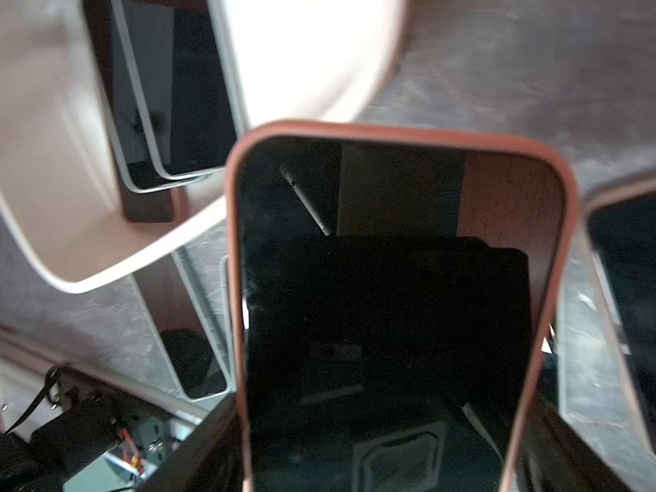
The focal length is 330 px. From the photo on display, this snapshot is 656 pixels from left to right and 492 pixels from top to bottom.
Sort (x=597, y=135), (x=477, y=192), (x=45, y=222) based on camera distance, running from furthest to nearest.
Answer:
(x=45, y=222), (x=597, y=135), (x=477, y=192)

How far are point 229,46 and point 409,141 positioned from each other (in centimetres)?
23.5

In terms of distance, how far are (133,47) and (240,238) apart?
0.268 meters

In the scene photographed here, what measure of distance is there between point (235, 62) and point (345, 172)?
0.223 metres

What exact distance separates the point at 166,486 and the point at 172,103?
259 mm

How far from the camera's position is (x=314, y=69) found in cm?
22.2

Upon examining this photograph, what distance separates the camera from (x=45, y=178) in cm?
34.4

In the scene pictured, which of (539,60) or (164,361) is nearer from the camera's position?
(539,60)

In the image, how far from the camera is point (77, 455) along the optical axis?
405 mm

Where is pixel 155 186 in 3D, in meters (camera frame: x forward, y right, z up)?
(0.299, -0.141, 0.048)

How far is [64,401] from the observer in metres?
0.497

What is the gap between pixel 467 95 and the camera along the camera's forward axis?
182 mm

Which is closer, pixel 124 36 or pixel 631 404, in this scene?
pixel 631 404

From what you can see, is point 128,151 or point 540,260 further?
point 128,151

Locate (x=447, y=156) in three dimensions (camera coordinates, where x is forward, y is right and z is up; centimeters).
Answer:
(7.0, 2.7, 1.9)

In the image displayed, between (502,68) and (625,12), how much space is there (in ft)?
0.194

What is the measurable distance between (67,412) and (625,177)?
1.888ft

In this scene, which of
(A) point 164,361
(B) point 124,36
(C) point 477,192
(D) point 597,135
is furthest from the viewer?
(A) point 164,361

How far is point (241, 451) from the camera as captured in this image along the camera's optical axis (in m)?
0.094

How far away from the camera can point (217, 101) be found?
25.9 cm

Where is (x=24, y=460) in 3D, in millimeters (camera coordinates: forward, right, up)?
(375, -286, -191)

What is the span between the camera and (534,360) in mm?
77

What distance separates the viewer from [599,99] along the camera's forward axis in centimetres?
15.0
